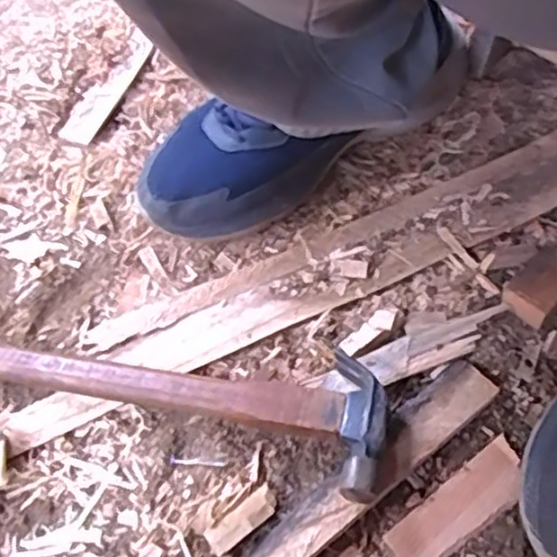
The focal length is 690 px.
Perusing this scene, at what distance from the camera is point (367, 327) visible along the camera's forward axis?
0.492 m

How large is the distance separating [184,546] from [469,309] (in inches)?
9.85

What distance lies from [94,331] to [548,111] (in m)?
0.408

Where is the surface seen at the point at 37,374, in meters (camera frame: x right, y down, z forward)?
(-0.164, 0.065, 0.474)

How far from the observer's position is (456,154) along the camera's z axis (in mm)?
560

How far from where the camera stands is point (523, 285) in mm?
481

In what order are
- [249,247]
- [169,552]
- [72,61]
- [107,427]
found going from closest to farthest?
[169,552]
[107,427]
[249,247]
[72,61]

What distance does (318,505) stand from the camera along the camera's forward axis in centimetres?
42.9

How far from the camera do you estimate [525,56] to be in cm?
60.1

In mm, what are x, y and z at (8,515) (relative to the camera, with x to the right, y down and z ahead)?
(-176, 154, 456)

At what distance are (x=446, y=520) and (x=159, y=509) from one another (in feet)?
0.593

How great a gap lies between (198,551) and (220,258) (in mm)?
207

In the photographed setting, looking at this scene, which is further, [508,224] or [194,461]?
[508,224]

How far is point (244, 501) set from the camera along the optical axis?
44.1 centimetres

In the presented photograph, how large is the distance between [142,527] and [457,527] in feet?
0.647

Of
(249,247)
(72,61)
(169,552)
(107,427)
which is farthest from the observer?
(72,61)

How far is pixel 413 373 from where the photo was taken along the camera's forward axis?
476mm

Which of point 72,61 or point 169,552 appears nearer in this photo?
point 169,552

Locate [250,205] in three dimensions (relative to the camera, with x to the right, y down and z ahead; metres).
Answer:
(-0.021, -0.055, 0.516)

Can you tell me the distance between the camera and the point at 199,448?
462 mm

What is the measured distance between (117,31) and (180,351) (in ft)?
1.059

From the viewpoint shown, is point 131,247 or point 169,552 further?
point 131,247

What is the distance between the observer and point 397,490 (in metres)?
0.438
